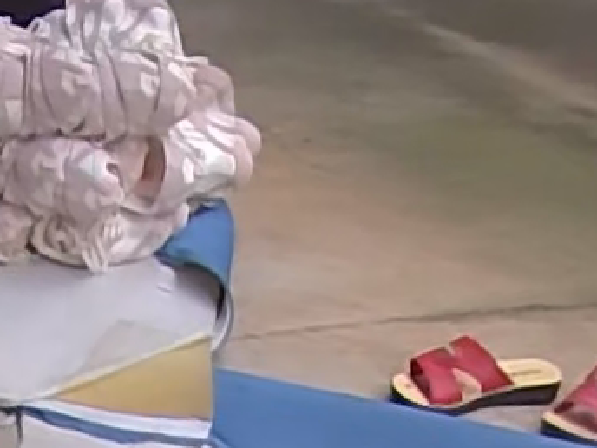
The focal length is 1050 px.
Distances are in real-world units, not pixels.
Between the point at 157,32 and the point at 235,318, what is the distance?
47.8 cm

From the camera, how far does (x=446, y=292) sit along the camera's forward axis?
5.575 ft

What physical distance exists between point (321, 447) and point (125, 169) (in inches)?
23.17

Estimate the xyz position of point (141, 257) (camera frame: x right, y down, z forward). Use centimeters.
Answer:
(-25.4, 5.7, 170.3)

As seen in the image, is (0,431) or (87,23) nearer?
(0,431)

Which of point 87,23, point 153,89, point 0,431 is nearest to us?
point 0,431

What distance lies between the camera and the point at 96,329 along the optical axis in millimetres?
1475

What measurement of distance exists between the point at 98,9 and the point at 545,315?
0.850m

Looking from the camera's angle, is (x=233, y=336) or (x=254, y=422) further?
(x=233, y=336)

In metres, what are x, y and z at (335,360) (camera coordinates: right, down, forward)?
(0.047, 0.189, 1.531)

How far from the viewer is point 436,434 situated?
1332mm

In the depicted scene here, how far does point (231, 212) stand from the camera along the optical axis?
1.874 meters

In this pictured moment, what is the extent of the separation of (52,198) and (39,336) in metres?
0.262

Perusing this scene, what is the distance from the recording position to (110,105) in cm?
158.2

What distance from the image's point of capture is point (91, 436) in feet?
4.365

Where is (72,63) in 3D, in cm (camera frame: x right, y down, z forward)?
(-33.8, -24.1, 154.3)

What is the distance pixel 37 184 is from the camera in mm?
1625

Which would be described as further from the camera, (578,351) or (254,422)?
(578,351)

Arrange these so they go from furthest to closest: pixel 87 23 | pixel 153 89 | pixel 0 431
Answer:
pixel 87 23, pixel 153 89, pixel 0 431

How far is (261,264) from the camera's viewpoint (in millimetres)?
1738

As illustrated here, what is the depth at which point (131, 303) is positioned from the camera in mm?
1536

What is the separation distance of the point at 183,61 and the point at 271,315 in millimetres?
431

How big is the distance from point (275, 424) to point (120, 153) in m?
0.547
